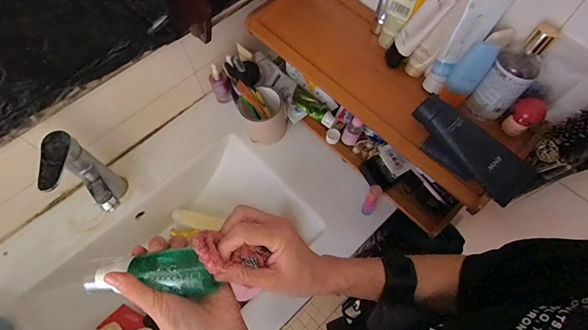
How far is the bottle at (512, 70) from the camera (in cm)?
46.9
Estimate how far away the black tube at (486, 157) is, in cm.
46.8
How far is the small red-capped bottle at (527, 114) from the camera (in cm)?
49.0
